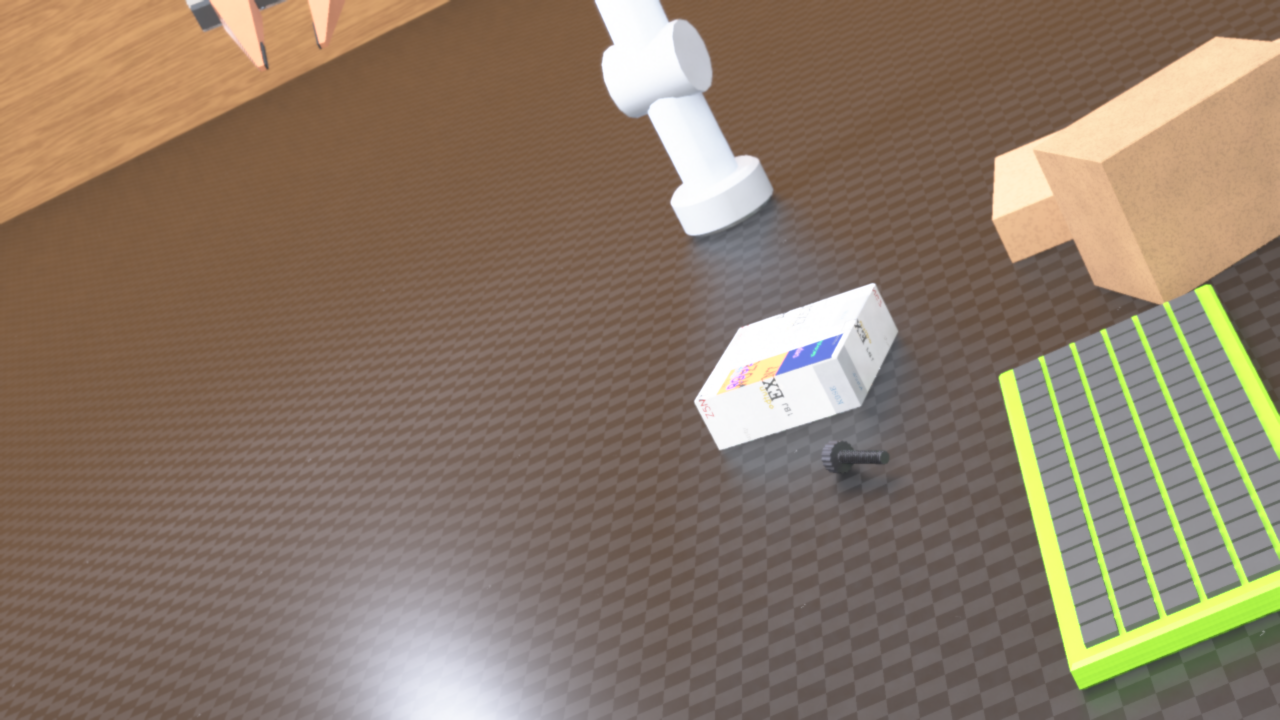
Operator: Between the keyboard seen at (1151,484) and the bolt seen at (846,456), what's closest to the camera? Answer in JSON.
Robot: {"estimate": "keyboard"}
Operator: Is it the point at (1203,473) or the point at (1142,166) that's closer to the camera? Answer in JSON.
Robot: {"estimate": "point at (1203,473)"}
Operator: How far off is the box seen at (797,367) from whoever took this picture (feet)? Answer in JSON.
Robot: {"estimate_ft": 4.9}
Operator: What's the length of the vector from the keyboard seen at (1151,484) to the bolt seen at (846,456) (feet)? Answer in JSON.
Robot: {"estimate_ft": 0.9}
